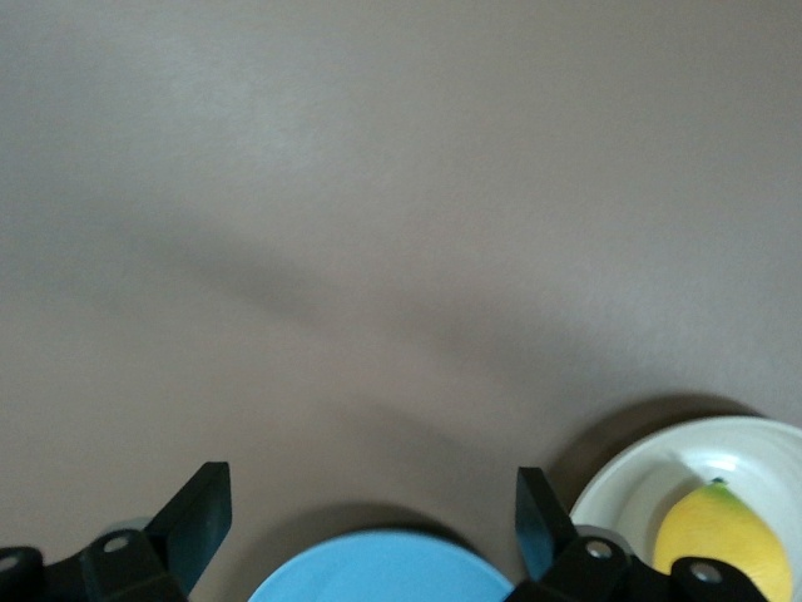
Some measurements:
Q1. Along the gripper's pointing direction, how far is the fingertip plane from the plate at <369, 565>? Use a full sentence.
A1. Along the gripper's pointing direction, the plate at <369, 565> lies ahead of the fingertips by 0.139 meters.

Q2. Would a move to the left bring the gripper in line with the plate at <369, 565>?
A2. Yes

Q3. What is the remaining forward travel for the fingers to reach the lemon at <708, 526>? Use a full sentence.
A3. Moving straight along its axis, the tool tip reaches the level of the lemon at <708, 526> after 0.091 meters.

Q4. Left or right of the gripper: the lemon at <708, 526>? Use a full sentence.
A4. With respect to the fingers, the lemon at <708, 526> is located on the right.

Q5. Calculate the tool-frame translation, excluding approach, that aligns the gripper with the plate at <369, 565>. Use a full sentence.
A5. To line the gripper up with the plate at <369, 565> in its own frame, it should move 0.013 meters to the left and 0.118 meters down.

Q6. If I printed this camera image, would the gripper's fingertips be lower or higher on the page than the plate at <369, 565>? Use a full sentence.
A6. In the camera image, the gripper's fingertips appear higher than the plate at <369, 565>.

